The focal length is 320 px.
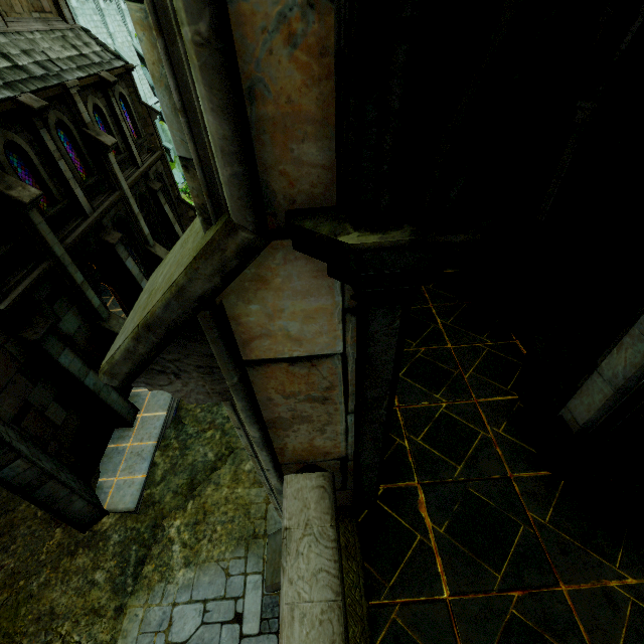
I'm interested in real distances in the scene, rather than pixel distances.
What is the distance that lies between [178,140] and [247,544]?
10521 mm

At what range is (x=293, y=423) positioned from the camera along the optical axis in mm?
2158

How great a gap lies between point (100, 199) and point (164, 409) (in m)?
8.21

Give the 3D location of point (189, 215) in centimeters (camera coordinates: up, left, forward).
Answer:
(648, 808, 1966)

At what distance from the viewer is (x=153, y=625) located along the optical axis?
7.86 meters

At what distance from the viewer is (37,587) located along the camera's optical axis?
8250 mm

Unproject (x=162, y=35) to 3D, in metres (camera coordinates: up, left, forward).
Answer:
(0.78, 0.43, 0.87)

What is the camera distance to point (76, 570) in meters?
8.54

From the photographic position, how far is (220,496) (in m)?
9.90

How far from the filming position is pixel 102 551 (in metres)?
8.86

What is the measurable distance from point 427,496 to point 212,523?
8373 millimetres

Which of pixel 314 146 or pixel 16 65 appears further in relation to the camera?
pixel 16 65

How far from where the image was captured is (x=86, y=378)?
9844 mm

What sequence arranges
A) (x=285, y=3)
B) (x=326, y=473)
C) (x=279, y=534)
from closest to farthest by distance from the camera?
(x=285, y=3), (x=326, y=473), (x=279, y=534)

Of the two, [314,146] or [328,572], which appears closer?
[314,146]

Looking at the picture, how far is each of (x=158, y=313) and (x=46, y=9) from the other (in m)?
18.2

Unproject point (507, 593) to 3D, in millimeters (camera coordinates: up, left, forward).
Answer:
(-2385, -1633, 2832)

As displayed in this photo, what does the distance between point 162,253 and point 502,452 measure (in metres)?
15.8

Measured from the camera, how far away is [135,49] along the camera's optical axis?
23.0m

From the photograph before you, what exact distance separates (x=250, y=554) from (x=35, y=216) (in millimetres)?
10919

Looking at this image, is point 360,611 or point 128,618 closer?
point 360,611

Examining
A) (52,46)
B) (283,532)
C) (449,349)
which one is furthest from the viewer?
(52,46)

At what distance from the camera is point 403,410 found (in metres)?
4.18
